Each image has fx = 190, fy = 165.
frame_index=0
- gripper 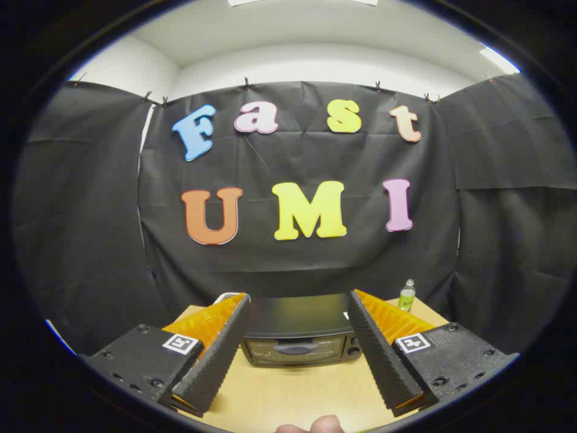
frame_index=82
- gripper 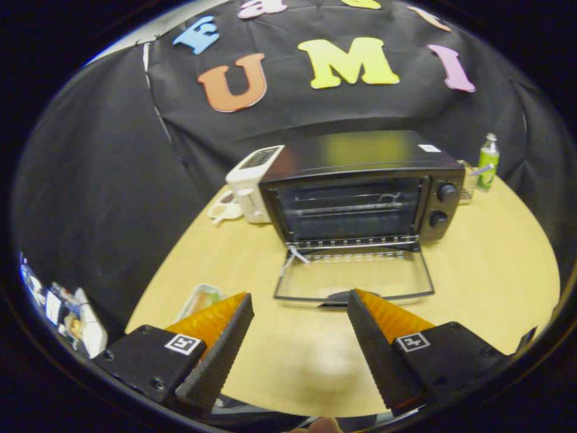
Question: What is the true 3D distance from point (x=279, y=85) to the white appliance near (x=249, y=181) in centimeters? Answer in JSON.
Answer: {"result_cm": 51.1}

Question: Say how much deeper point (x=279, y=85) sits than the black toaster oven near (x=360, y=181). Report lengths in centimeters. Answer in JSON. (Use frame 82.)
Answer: {"result_cm": 31.8}

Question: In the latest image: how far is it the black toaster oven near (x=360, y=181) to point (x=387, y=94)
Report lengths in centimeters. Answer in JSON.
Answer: {"result_cm": 60.8}

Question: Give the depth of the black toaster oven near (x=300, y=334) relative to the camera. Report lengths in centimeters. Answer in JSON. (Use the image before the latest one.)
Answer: {"result_cm": 39.1}

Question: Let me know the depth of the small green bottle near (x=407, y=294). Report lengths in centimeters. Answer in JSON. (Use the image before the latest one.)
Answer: {"result_cm": 57.2}

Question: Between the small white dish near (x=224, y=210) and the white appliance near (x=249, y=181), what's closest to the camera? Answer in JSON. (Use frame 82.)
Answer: {"result": "white appliance"}

